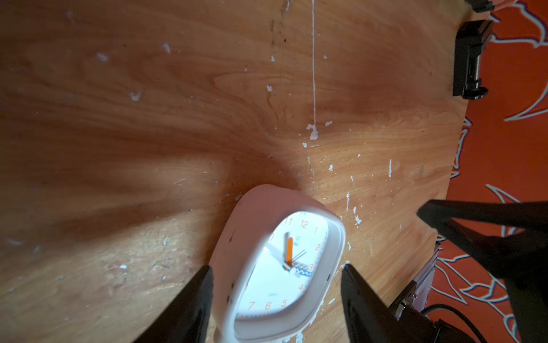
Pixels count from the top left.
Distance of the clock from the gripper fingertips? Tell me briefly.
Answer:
Estimated at 6.5 cm.
